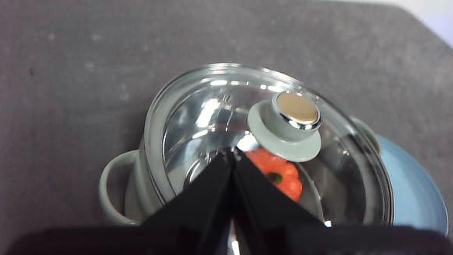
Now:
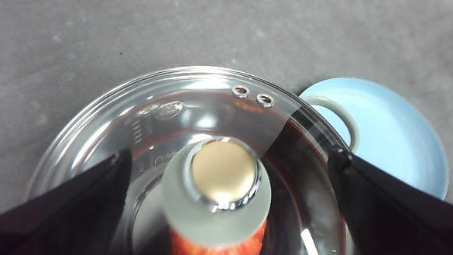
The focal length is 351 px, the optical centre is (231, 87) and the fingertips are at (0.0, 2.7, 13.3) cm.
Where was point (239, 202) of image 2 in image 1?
[303, 126]
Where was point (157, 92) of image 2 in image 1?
[240, 81]
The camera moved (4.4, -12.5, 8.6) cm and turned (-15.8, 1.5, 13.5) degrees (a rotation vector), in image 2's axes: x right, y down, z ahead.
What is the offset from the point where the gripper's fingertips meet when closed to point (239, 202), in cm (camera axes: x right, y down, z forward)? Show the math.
Same point in image 1: (303, 126)
Lens distortion: small
With the camera's turn undone = (303, 126) rotated by (15.8, -1.5, -13.5) degrees = (290, 12)
Shift in y = 12 - 202 = -190 px
Pixels from centre = 12 - 87 = -75 px
Depth = (focal length · move down - pixels from centre · move ahead) / shift = (351 · (-12.5) - (-75) · 8.6) / (-190) = (-4387.5 - (-645)) / (-190) = -3742.5 / (-190) = 19.7 cm
Right of the camera = (x - centre x) · depth / focal length = (239 - 231) · 19.7 / 351 = 0.4 cm
Down from the camera = (y - centre y) · depth / focal length = (202 - 87) · 19.7 / 351 = 6.5 cm
From the fingertips = (right, down, depth) - fingertips = (0.4, 6.5, 19.7) - (0.0, 2.7, 13.3) = (0.4, 3.8, 6.4) cm
Is that point where the fingertips would close? no
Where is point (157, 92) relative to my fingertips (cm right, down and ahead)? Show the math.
Same point in image 1: (240, 81)
Lens distortion: small
With the camera's turn undone = (240, 81) rotated by (15.8, -1.5, -13.5) degrees = (218, -19)
Shift in y = -19 - 92 = -111 px
Pixels from centre = -19 - 87 = -106 px
Depth = (focal length · move down - pixels from centre · move ahead) / shift = (351 · (-12.5) - (-106) · 8.6) / (-111) = (-4387.5 - (-911.6)) / (-111) = -3475.9 / (-111) = 31.3 cm
Right of the camera = (x - centre x) · depth / focal length = (157 - 231) · 31.3 / 351 = -6.6 cm
Down from the camera = (y - centre y) · depth / focal length = (92 - 87) · 31.3 / 351 = 0.4 cm
From the fingertips = (right, down, depth) - fingertips = (-6.6, 0.4, 31.3) - (0.0, 2.7, 13.3) = (-6.6, -2.3, 18.0) cm
Is that point where the fingertips would close? no
